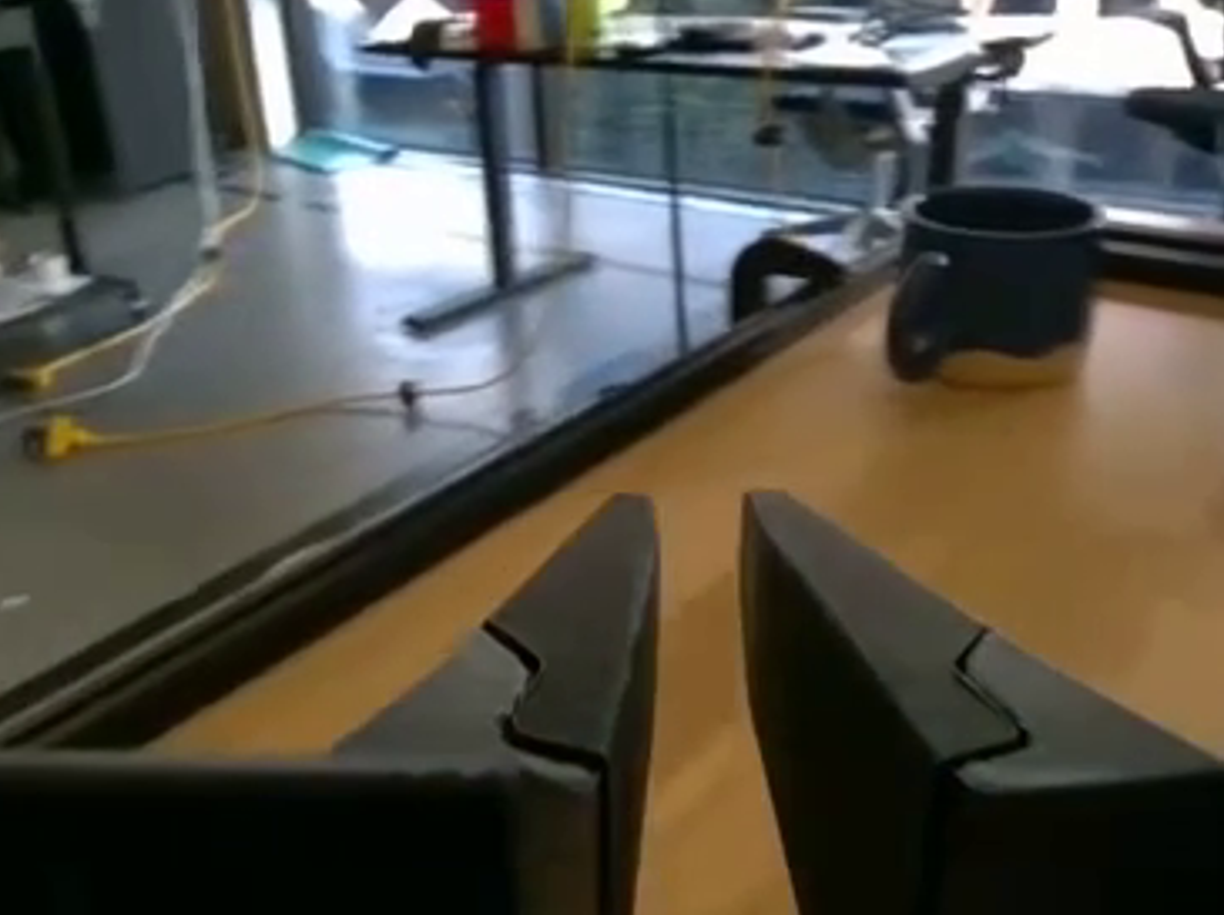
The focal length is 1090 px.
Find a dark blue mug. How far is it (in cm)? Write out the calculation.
Position in the image: (1000, 246)
Edge pixels: (900, 279), (1091, 293)
Size in the image = √((1091 − 900)² + (293 − 279)²) = 192 px
Actual size ≈ 10.2 cm
Depth = focal length × actual size / size in the image = 1090 × 10.2 / 192 = 57.9 cm
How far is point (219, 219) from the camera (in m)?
4.264
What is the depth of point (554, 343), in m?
3.029
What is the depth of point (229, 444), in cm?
252.8
